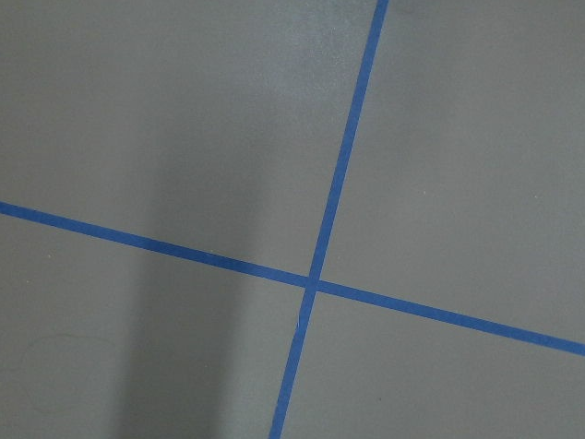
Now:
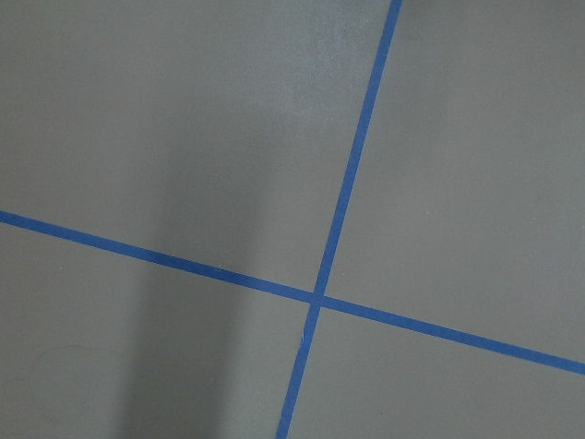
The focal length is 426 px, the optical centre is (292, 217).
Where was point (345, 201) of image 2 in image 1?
[340, 182]
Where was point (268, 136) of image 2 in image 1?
[260, 116]
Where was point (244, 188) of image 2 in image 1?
[235, 171]
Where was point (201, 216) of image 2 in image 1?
[192, 200]
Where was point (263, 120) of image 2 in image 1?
[254, 100]
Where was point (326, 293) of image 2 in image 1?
[321, 278]
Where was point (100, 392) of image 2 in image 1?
[92, 381]
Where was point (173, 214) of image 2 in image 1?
[162, 199]
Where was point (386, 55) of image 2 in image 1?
[380, 31]
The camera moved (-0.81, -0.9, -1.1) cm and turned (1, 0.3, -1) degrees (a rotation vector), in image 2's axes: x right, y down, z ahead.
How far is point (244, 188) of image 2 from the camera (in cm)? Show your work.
Match in image 1: (235, 171)
Lens distortion: small
Corrected for the turn = (235, 171) rotated by (-1, -0.3, 1) degrees = (234, 177)
Shift in y = 177 − 188 = -11 px
Pixels from centre = 177 − 217 = -40 px
Depth = (focal length × move down − pixels from centre × move ahead) ÷ shift = (426 × (-0.9) − (-40) × (-1.1)) ÷ (-11) = (-383.4 − 44) ÷ (-11) = -427.4 ÷ (-11) = 38.9 cm
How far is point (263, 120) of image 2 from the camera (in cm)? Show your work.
Match in image 1: (254, 100)
Lens distortion: small
Corrected for the turn = (254, 100) rotated by (-1, -0.3, 1) degrees = (254, 107)
Shift in y = 107 − 120 = -13 px
Pixels from centre = 107 − 217 = -110 px
Depth = (focal length × move down − pixels from centre × move ahead) ÷ shift = (426 × (-0.9) − (-110) × (-1.1)) ÷ (-13) = (-383.4 − 121) ÷ (-13) = -504.4 ÷ (-13) = 38.8 cm
